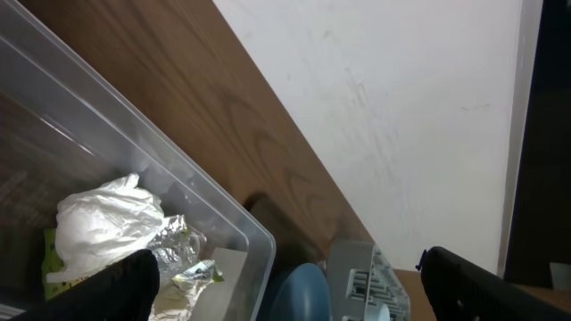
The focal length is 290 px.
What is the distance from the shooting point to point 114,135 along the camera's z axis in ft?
0.737

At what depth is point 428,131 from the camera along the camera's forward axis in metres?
0.509

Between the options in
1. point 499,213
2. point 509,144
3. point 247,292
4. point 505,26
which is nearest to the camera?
point 247,292

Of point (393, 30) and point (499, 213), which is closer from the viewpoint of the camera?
point (393, 30)

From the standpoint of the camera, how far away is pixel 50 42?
0.532 ft

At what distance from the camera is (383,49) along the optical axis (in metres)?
0.401

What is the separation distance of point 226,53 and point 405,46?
0.823ft

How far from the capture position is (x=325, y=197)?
0.682m

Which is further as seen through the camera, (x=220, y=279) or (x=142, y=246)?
(x=220, y=279)

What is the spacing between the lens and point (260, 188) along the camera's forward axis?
1.551ft

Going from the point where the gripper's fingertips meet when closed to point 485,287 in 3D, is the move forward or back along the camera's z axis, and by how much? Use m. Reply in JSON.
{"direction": "back", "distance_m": 0.029}

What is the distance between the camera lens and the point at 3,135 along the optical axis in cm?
20.8

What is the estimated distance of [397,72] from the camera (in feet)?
1.400

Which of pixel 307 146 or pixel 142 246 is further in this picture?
pixel 307 146

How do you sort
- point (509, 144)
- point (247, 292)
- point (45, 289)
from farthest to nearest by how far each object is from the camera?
point (509, 144) → point (247, 292) → point (45, 289)

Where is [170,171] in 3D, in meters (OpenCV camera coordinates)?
(-0.101, 0.009, 0.250)

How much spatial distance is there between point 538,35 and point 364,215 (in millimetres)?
590

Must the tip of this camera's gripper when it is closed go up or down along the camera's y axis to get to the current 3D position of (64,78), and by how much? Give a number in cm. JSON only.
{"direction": "up", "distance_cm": 8.6}

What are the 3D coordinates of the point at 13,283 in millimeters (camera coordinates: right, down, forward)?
(-200, 90, 210)

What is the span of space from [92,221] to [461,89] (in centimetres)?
47.9

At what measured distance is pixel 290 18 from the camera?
39.8 cm

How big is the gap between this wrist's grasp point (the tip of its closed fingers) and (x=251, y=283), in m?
0.237

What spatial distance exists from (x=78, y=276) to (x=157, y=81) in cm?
20.7

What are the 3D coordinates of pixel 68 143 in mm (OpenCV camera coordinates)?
(-184, -15, 240)

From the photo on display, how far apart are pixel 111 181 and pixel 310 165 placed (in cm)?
41.6

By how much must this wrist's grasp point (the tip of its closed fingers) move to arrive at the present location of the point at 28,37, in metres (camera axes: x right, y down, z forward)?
(-0.146, -0.104, 0.068)

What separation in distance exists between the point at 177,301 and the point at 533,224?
34.11 inches
